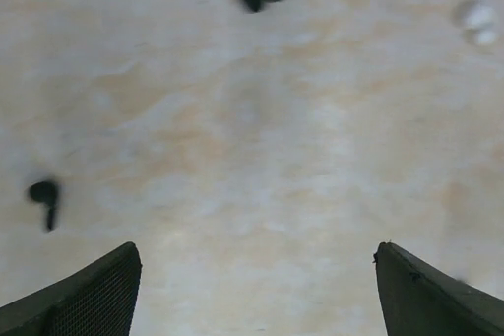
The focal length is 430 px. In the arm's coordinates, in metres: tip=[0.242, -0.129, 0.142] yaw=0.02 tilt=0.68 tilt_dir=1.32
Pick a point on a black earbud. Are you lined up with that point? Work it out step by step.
Black earbud: at (44, 191)
Going straight down, the gripper lands at: (216, 185)
Offset right in the picture ~ -0.102 m
Offset up in the picture ~ 0.001 m
Picture right, in the arm's axes = (cos(yaw), sin(yaw)) = (cos(0.02), sin(0.02)) = (1.000, 0.020)
Picture up, in the arm's axes = (-sin(yaw), cos(yaw)) = (-0.020, 1.000)
Move = offset right * picture right + offset up * picture up = -0.102 * (1.000, 0.020) + 0.001 * (-0.020, 1.000) = (-0.102, -0.001) m
Target = tip + move = (0.242, -0.129) + (-0.102, -0.001) = (0.140, -0.130) m
Distance to move = sqrt((-0.102)**2 + (-0.001)**2) = 0.102 m
Lined up (within 0.02 m)? 0.102 >= 0.02, so no
